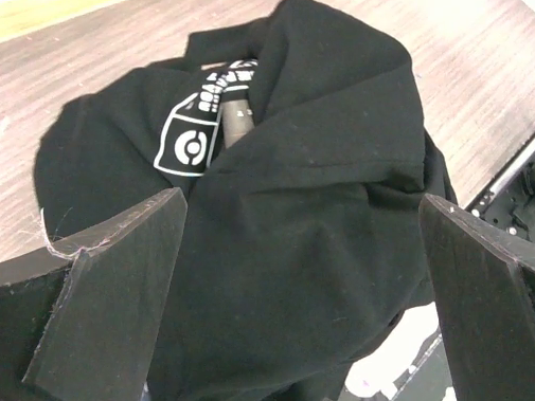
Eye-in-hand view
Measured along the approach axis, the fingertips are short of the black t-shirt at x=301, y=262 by 1 cm.
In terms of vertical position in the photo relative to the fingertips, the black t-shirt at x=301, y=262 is further down.
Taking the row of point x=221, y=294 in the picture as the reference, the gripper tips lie above it.
